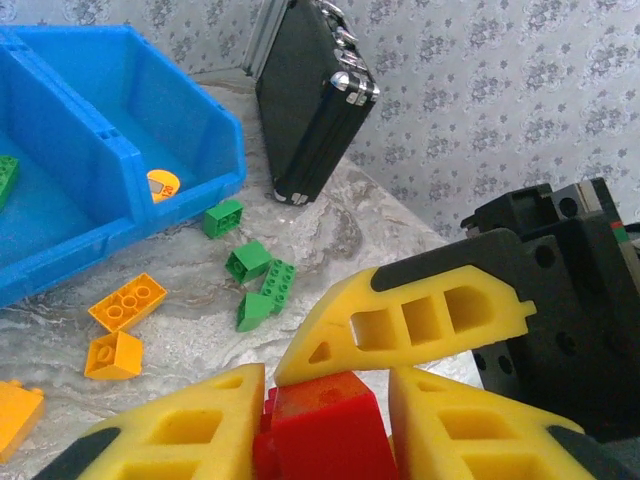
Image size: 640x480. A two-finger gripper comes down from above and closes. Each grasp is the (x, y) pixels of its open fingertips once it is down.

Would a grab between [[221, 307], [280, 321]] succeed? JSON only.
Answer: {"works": true}

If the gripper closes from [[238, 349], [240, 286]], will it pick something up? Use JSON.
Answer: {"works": true}

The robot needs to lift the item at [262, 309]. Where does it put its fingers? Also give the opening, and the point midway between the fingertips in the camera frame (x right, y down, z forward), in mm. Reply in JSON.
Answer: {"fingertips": [[228, 303], [269, 330]], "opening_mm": 53, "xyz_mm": [-83, 83, 429]}

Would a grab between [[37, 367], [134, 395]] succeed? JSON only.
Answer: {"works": false, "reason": "slips"}

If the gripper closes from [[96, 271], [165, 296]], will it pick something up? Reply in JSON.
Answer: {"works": false, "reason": "off_balance"}

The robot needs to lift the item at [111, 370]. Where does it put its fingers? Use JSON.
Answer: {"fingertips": [[74, 310], [150, 333]]}

